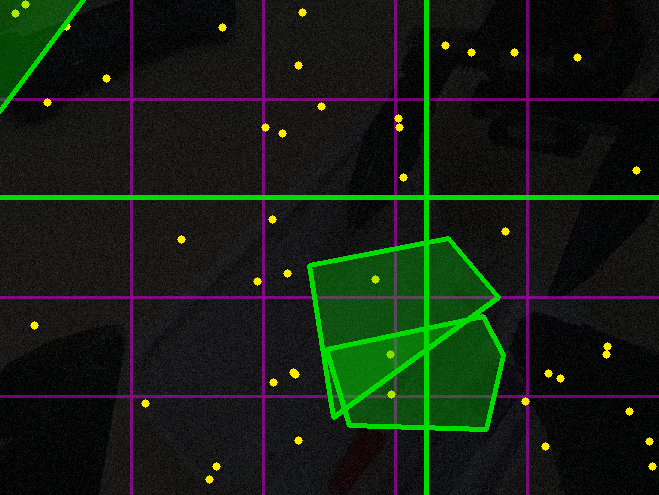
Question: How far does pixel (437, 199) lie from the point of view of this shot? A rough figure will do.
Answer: About 13 inches.

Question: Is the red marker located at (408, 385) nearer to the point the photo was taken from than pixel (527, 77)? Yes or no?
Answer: No.

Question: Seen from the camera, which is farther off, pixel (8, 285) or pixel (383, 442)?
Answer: Pixel (8, 285).

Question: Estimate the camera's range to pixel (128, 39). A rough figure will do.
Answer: About 18 inches.

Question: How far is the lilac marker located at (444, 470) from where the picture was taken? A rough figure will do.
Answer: About 10 inches.

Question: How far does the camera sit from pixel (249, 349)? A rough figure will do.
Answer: About 10 inches.

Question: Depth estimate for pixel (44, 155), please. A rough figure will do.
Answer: About 17 inches.

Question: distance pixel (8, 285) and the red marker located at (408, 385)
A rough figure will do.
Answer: About 10 inches.

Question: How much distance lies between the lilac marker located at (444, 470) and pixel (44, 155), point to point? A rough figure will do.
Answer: About 14 inches.

